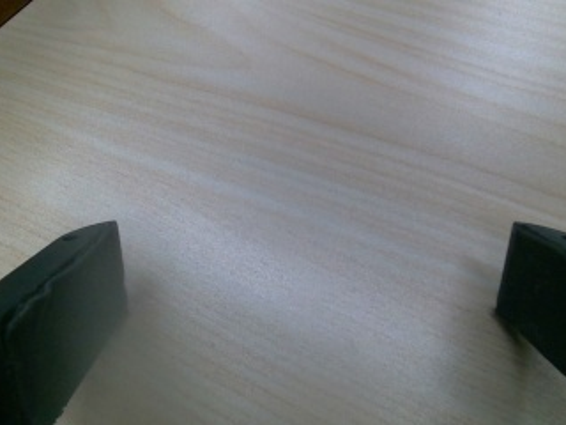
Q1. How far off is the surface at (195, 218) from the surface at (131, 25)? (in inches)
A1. roughly 3.4 inches

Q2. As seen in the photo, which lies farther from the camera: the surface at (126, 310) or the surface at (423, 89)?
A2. the surface at (423, 89)

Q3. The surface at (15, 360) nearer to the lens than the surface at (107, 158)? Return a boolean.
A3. true

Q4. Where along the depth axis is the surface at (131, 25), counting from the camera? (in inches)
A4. roughly 5.6 inches

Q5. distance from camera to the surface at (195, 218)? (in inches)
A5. roughly 4.3 inches

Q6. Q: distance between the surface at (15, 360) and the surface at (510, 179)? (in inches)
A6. roughly 4.9 inches

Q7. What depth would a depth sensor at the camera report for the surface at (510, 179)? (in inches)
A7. roughly 4.5 inches

